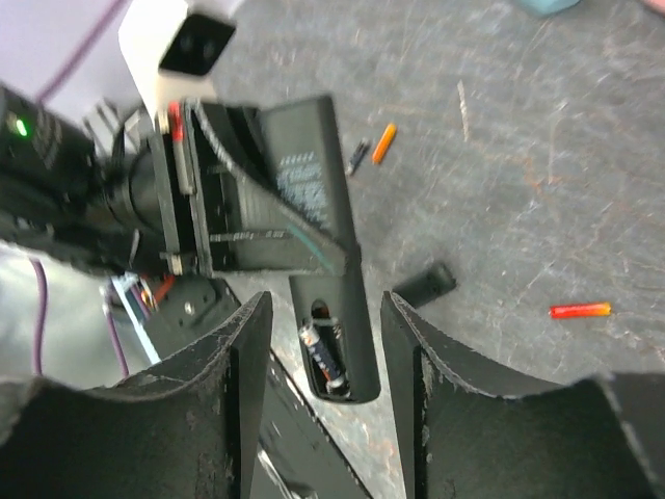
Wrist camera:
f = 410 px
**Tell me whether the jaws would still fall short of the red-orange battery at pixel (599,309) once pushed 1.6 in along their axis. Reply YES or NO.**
YES.

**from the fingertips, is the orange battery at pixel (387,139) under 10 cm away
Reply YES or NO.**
NO.

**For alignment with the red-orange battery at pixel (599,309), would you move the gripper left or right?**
Right.

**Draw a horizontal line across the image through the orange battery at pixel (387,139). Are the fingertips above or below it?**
Below.

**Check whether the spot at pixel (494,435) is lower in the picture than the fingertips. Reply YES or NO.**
YES.

